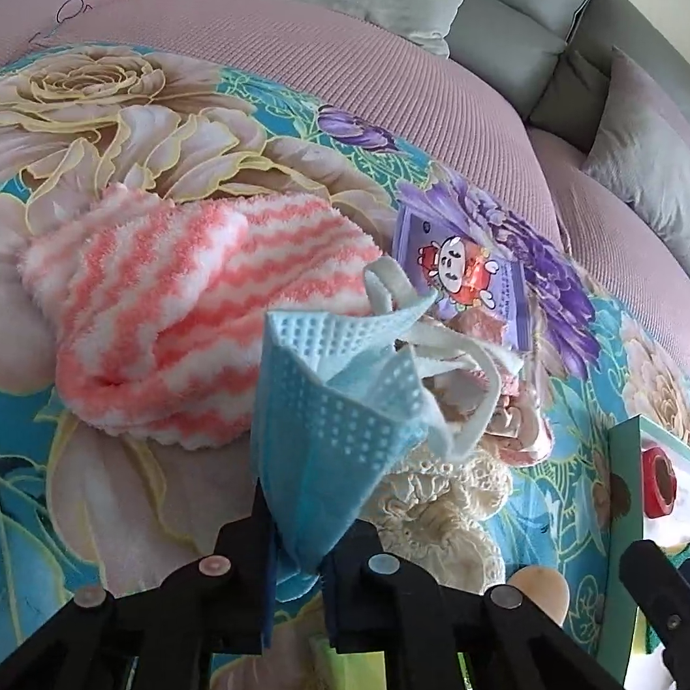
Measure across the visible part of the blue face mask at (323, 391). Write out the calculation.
Real size: about 3.8 cm
Edges: (265, 323), (389, 468)
Size in the image = sqrt((389 - 265)^2 + (468 - 323)^2) = 191 px
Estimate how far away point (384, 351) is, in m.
0.088
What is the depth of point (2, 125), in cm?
17.5
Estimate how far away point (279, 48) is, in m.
0.328
